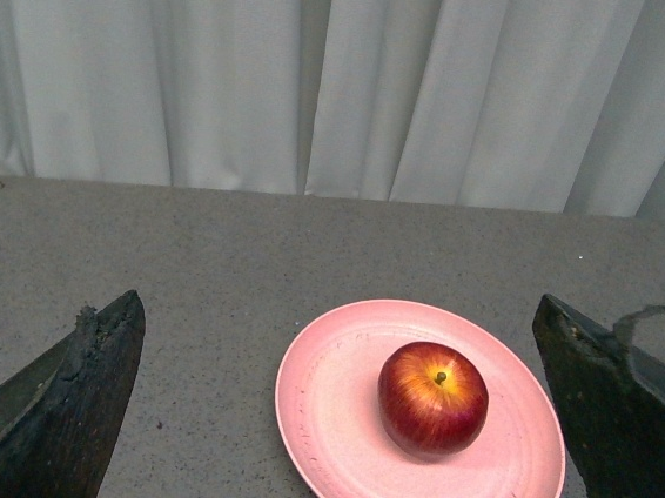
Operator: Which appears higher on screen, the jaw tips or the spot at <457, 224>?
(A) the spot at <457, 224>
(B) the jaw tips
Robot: A
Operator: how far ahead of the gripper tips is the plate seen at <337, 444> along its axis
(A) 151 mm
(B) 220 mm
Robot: A
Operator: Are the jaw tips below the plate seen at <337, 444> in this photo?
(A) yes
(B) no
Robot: B
